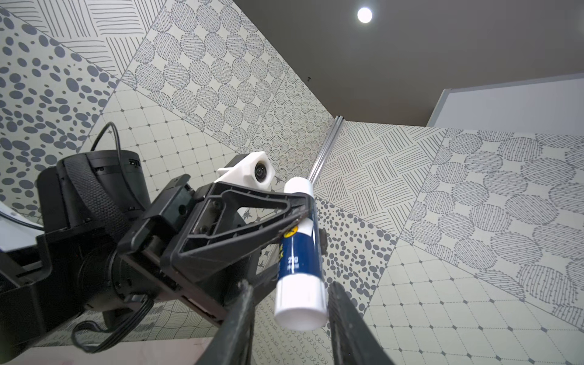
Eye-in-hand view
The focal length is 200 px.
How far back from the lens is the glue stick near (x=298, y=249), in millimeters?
Depth: 107 millimeters.

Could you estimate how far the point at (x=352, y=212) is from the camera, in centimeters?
I'd estimate 71.7 centimeters.

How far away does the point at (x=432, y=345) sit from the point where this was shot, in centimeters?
Around 44.9 centimeters.

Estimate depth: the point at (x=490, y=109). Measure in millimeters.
Roughly 669 millimeters from the viewpoint.

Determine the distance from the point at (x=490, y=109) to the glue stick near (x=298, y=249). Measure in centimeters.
Looks like 89.9 centimeters.

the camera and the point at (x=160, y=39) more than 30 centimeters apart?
Yes

